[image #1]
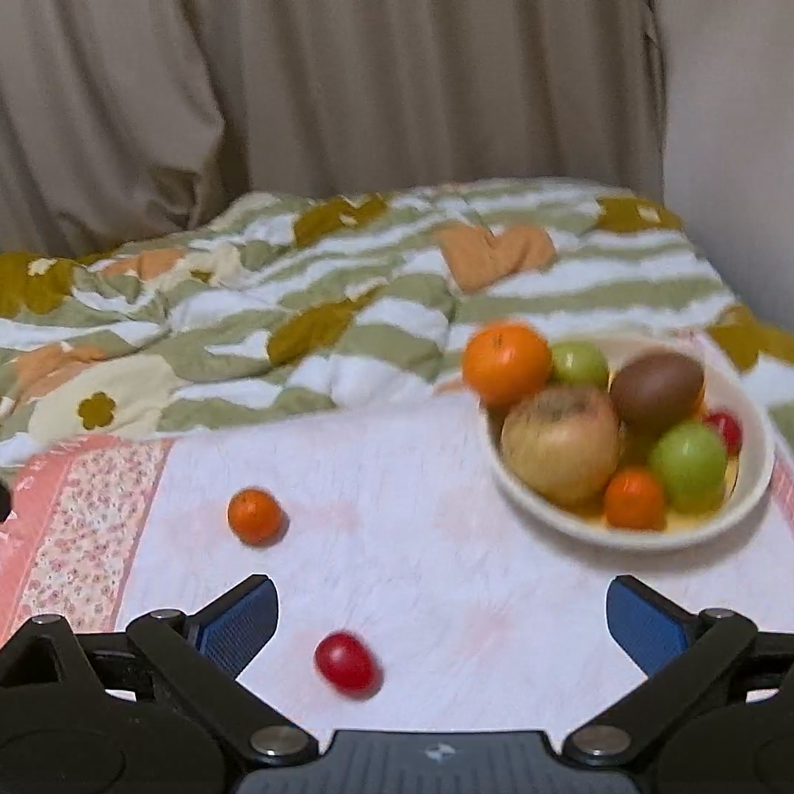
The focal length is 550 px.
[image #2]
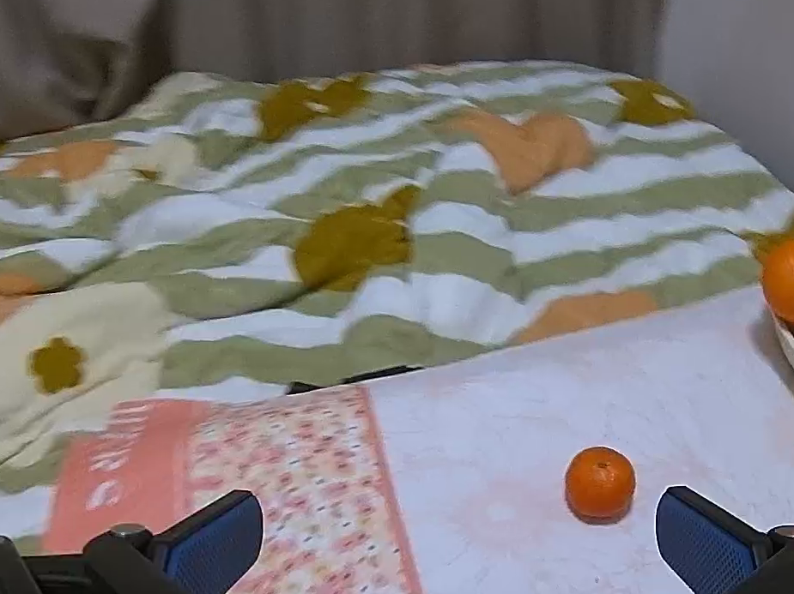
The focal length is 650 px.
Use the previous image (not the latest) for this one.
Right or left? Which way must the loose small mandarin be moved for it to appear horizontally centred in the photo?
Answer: right
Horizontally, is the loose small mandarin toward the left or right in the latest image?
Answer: right
